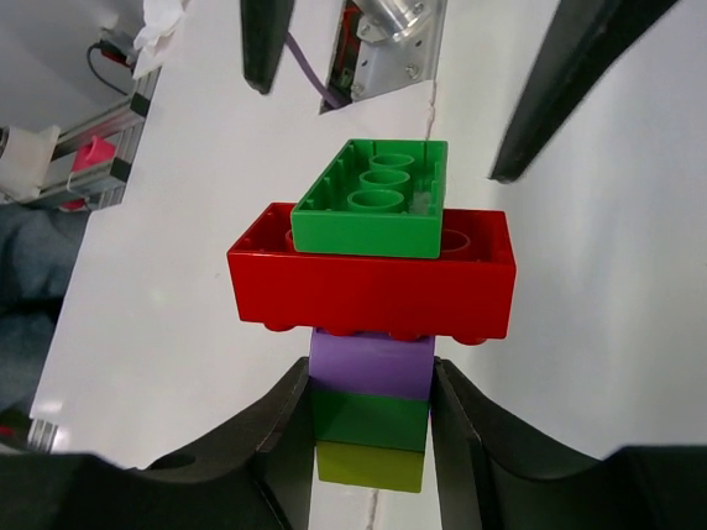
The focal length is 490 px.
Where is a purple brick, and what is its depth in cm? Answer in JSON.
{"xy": [366, 363], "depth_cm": 11.9}
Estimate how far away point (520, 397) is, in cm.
29.8
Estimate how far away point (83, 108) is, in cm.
138.4
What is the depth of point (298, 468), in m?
0.10
